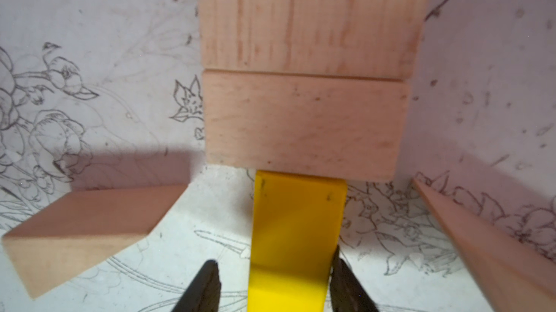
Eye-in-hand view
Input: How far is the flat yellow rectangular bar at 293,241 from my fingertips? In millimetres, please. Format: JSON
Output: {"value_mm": 17}
